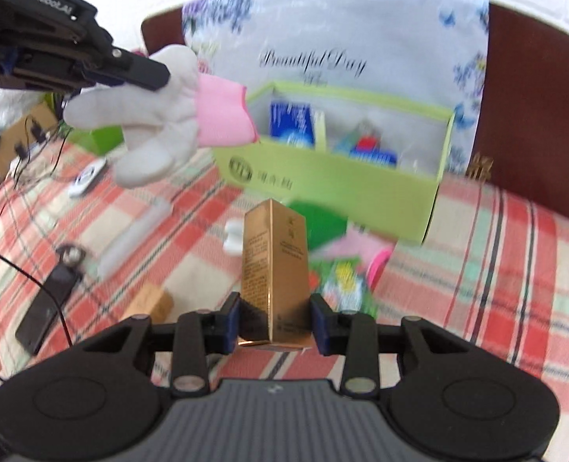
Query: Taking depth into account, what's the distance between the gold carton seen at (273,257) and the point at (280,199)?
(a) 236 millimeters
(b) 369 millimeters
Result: (a) 236 millimeters
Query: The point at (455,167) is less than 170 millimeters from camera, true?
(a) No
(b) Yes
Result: (a) No
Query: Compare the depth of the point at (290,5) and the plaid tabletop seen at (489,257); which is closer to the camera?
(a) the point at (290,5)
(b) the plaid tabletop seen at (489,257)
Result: (b) the plaid tabletop seen at (489,257)
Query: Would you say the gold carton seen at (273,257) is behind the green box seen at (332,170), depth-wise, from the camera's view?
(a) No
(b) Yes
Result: (a) No
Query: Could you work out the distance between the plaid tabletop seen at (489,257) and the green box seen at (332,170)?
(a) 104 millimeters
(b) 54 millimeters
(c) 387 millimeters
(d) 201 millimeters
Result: (d) 201 millimeters
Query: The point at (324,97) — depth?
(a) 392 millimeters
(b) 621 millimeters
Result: (a) 392 millimeters
